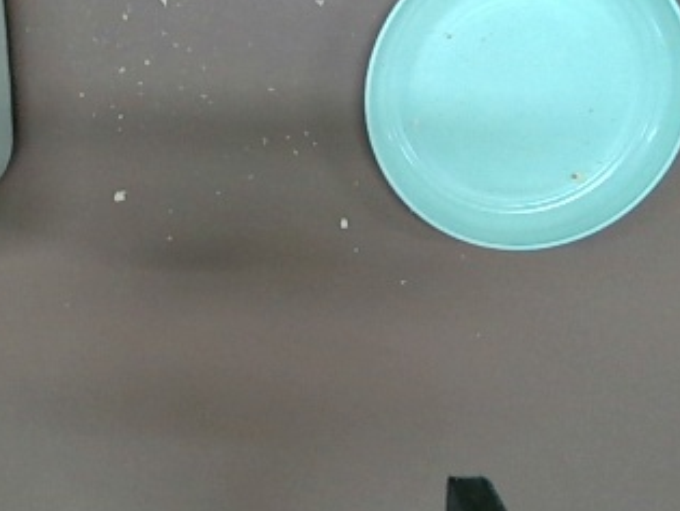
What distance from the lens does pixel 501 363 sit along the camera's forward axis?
606 millimetres

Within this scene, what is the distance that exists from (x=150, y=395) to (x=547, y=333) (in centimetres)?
28.3

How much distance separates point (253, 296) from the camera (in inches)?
22.86

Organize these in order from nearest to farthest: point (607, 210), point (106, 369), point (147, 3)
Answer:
point (147, 3)
point (607, 210)
point (106, 369)

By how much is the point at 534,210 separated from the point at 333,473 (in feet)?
0.799

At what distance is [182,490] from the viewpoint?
0.637m

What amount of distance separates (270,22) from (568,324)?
0.288 m

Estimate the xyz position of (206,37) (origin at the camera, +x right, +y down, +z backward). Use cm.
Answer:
(-8.5, -13.8, -51.5)

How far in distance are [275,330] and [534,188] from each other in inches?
7.85

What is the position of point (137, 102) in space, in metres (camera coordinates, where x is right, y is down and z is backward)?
(-0.132, -0.100, -0.528)

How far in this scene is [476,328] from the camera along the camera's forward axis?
0.595 meters

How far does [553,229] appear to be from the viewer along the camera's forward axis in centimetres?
55.7

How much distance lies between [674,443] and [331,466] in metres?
0.245

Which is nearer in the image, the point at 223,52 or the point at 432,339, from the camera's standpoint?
the point at 223,52

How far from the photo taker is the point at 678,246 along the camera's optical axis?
578mm

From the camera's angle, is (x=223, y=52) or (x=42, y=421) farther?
(x=42, y=421)

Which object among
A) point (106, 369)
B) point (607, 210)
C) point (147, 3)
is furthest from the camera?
point (106, 369)

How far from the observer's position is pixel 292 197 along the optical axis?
1.823ft

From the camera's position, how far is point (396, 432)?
623 millimetres

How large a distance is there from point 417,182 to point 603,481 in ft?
0.894

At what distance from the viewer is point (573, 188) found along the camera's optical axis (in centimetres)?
55.5

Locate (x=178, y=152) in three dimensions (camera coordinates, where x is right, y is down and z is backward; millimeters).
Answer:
(-107, -68, -541)
